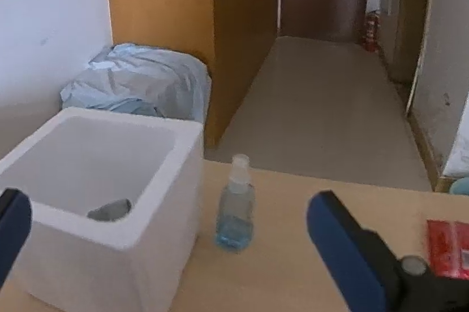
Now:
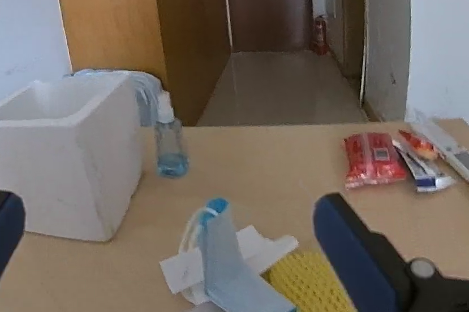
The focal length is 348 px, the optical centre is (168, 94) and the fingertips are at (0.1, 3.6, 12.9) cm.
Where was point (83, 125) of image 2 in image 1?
[141, 242]
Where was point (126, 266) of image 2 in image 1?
out of view
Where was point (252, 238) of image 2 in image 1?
out of view
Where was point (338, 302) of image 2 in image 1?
out of view
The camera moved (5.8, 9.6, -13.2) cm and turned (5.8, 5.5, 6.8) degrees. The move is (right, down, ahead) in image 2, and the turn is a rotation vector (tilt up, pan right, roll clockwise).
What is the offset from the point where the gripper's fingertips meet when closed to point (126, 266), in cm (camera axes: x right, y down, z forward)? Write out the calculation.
Same point in image 1: out of view, so can't triangulate
Depth ≈ 34.3 cm
Right of the camera ≈ -4.6 cm
Down from the camera ≈ 18.7 cm
From the fingertips = (right, down, depth) − fingertips = (-4.6, 18.7, 34.3) − (0.1, 3.6, 12.9) = (-4.7, 15.1, 21.4) cm
Would the fingertips close on that exact spot? no
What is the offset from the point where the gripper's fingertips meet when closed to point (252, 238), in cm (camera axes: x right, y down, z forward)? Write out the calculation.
Same point in image 1: out of view, so can't triangulate
Depth ≈ 35.1 cm
Right of the camera ≈ 9.3 cm
Down from the camera ≈ 15.8 cm
From the fingertips = (right, down, depth) − fingertips = (9.3, 15.8, 35.1) − (0.1, 3.6, 12.9) = (9.2, 12.2, 22.2) cm
Would the fingertips close on that exact spot? no
